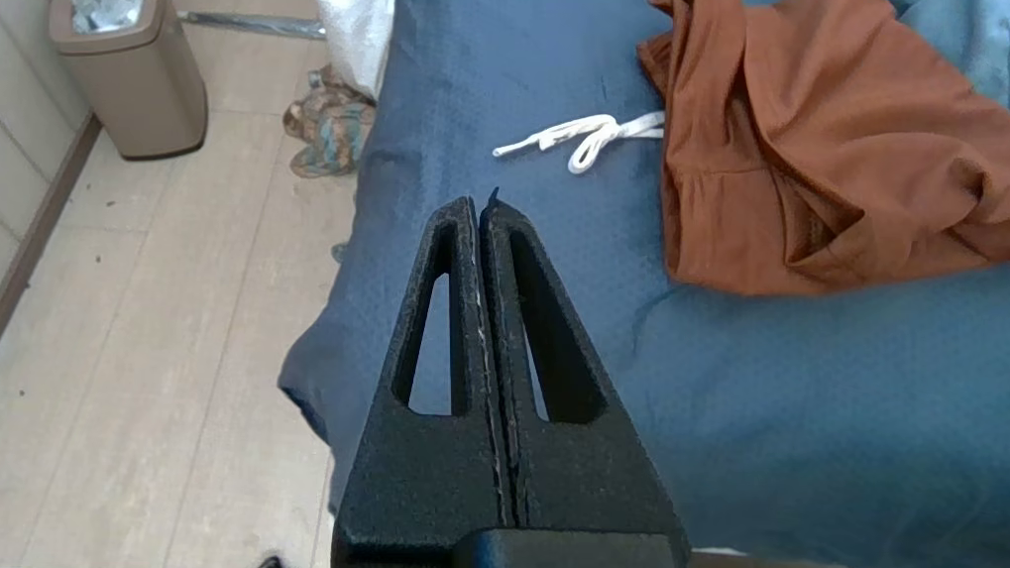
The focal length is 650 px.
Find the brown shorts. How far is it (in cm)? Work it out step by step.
Pixel: (826, 135)
Endpoints: (663, 146), (996, 102)
Apparent size = sqrt((996 - 663)**2 + (146 - 102)**2) = 336 px
Physical size ~ 25.1 cm
Distance = focal length * physical size / apparent size = 650 * 25.1 / 336 = 48.6 cm
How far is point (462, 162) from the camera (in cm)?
52.8
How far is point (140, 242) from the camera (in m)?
1.204
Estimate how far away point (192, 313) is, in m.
1.125
